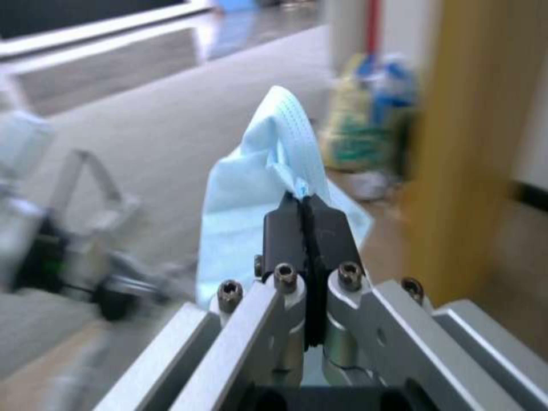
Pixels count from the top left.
how far away is the spot at (514,285) from the camera in this shot
Use mm. -> 644 millimetres.
Can you tell how far the spot at (296,85) is from the camera? Use mm. -> 1853 millimetres.
how far away is the spot at (530,281) from the camera in this shot
Use mm. -> 645 millimetres.
I need the actual distance from the spot at (530,281) to the spot at (296,85), not the on-screen one. Use mm. -> 1490 millimetres.
